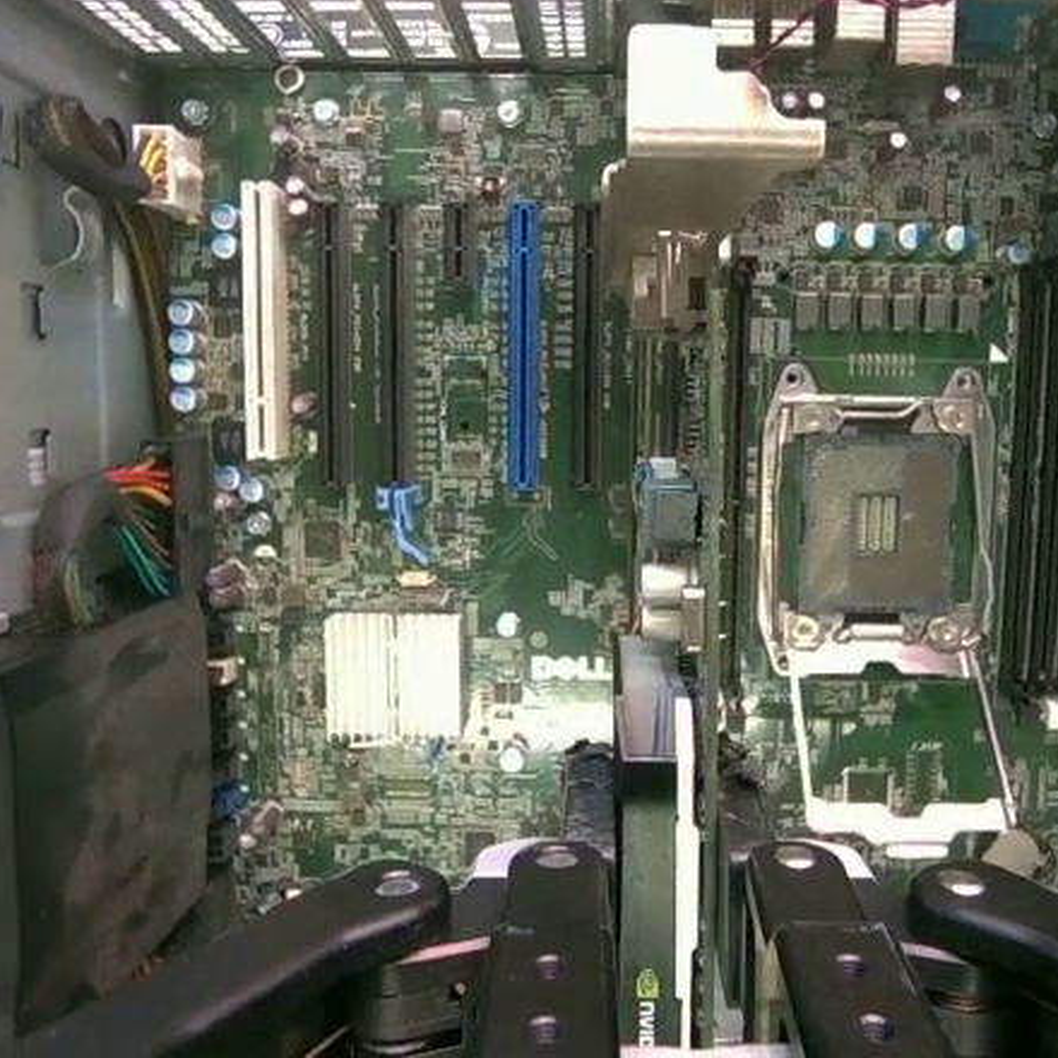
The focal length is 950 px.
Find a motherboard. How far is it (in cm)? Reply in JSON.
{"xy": [448, 556], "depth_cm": 31.3}
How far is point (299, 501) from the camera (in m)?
0.311
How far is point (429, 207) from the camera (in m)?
0.302
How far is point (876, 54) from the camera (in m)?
0.281
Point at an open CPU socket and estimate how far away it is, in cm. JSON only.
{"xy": [878, 518], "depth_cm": 31.1}
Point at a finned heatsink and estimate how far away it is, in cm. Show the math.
Position in the image: (393, 674)
Endpoints: (325, 678), (460, 678)
Span in pixels = 460 − 325 = 135 px
True span ≈ 4.5 cm
Depth = focal length × true span / span in pixels = 950 × 4.5 / 135 = 31.7 cm
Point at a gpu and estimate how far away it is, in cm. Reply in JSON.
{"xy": [660, 773], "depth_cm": 13.0}
